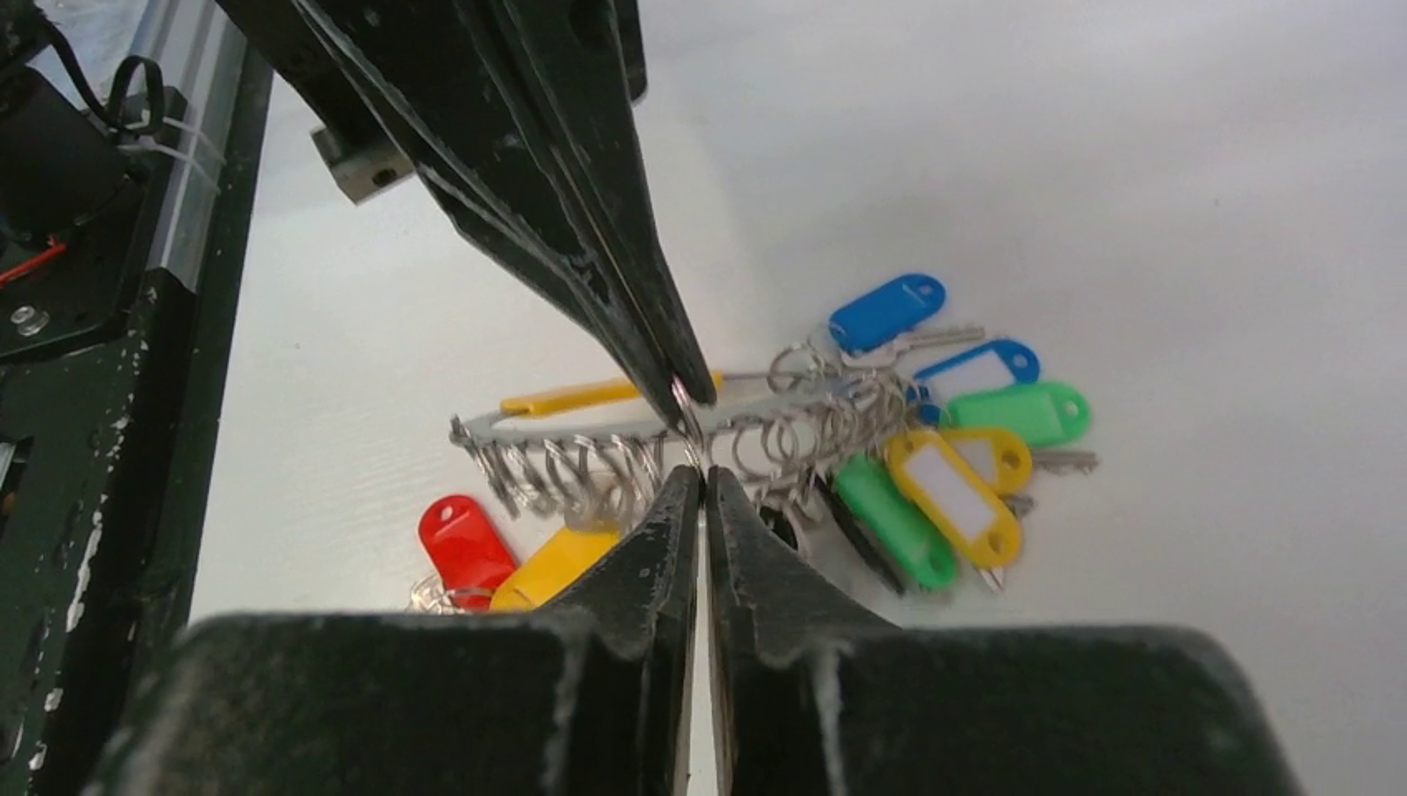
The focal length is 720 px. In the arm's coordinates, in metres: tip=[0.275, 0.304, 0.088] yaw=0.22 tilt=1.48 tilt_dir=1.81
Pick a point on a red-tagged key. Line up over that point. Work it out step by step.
Red-tagged key: at (472, 559)
Spot straight below the gripper: (748, 608)
Offset right in the picture ≈ -0.091 m
Offset up in the picture ≈ 0.019 m
Picture right, in the arm's axes = (cos(yaw), sin(yaw)) = (cos(0.22), sin(0.22)) = (0.976, 0.218)
Picture up, in the arm's axes = (-sin(yaw), cos(yaw)) = (-0.218, 0.976)
Move = offset right × picture right + offset up × picture up = -0.091 × (0.976, 0.218) + 0.019 × (-0.218, 0.976) = (-0.093, -0.001) m
Goal = tip + move = (0.275, 0.304) + (-0.093, -0.001) = (0.182, 0.303) m
Distance to move = √((-0.093)² + (-0.001)²) = 0.093 m
Lined up before moving (within 0.02 m)? 0.093 ≥ 0.02, so no
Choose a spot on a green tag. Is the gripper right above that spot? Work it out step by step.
Green tag: at (1042, 410)
Spot straight below the gripper: (748, 608)
Offset right in the picture ≈ 0.101 m
Offset up in the picture ≈ 0.059 m
Picture right, in the arm's axes = (cos(yaw), sin(yaw)) = (cos(0.22), sin(0.22)) = (0.976, 0.218)
Picture up, in the arm's axes = (-sin(yaw), cos(yaw)) = (-0.218, 0.976)
Move = offset right × picture right + offset up × picture up = 0.101 × (0.976, 0.218) + 0.059 × (-0.218, 0.976) = (0.086, 0.080) m
Goal = tip + move = (0.275, 0.304) + (0.086, 0.080) = (0.361, 0.384) m
Distance to move = √(0.086² + 0.080²) = 0.117 m
Lined up (within 0.02 m)? 0.117 ≥ 0.02, so no
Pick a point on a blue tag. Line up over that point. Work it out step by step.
Blue tag: at (901, 302)
Spot straight below the gripper: (748, 608)
Offset right in the picture ≈ 0.062 m
Offset up in the picture ≈ 0.109 m
Picture right, in the arm's axes = (cos(yaw), sin(yaw)) = (cos(0.22), sin(0.22)) = (0.976, 0.218)
Picture up, in the arm's axes = (-sin(yaw), cos(yaw)) = (-0.218, 0.976)
Move = offset right × picture right + offset up × picture up = 0.062 × (0.976, 0.218) + 0.109 × (-0.218, 0.976) = (0.037, 0.120) m
Goal = tip + move = (0.275, 0.304) + (0.037, 0.120) = (0.312, 0.424) m
Distance to move = √(0.037² + 0.120²) = 0.126 m
Lined up before moving (within 0.02 m)? 0.126 ≥ 0.02, so no
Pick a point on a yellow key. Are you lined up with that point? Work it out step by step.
Yellow key: at (959, 504)
Spot straight below the gripper: (748, 608)
Offset right in the picture ≈ 0.065 m
Offset up in the picture ≈ 0.022 m
Picture right, in the arm's axes = (cos(yaw), sin(yaw)) = (cos(0.22), sin(0.22)) = (0.976, 0.218)
Picture up, in the arm's axes = (-sin(yaw), cos(yaw)) = (-0.218, 0.976)
Move = offset right × picture right + offset up × picture up = 0.065 × (0.976, 0.218) + 0.022 × (-0.218, 0.976) = (0.059, 0.036) m
Goal = tip + move = (0.275, 0.304) + (0.059, 0.036) = (0.334, 0.340) m
Distance to move = √(0.059² + 0.036²) = 0.069 m
Lined up (within 0.02 m)? 0.069 ≥ 0.02, so no
